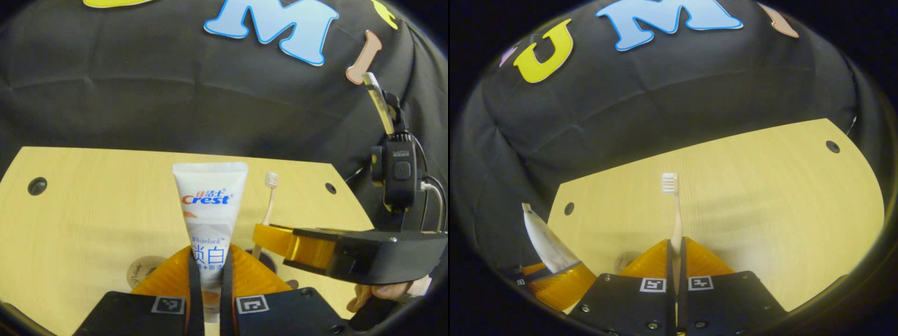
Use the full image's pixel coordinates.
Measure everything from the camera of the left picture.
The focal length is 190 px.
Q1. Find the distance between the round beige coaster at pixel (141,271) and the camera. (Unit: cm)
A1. That's 26.1 cm.

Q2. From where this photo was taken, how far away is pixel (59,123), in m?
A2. The camera is 0.422 m from pixel (59,123).

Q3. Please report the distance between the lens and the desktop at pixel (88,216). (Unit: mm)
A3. That's 293 mm.

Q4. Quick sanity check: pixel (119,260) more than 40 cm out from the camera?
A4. nope

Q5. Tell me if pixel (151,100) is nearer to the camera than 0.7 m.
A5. yep

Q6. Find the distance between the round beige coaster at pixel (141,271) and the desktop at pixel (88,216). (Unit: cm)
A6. About 17.2 cm.

